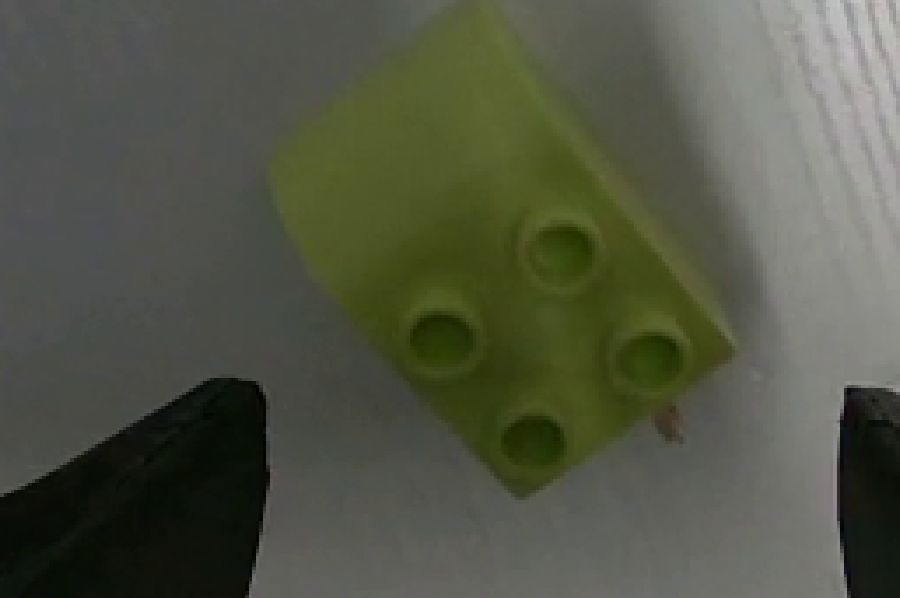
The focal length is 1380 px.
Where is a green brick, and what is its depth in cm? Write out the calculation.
Location: (453, 204)
Edge pixels: (360, 82), (622, 428)
Size in pixels = √((622 - 360)² + (428 - 82)²) = 434 px
Real size ≈ 4.9 cm
Distance from the camera = focal length · real size / size in pixels = 1380 · 4.9 / 434 = 15.6 cm
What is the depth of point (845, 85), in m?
0.164
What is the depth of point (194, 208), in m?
0.164
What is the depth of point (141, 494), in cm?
11.0
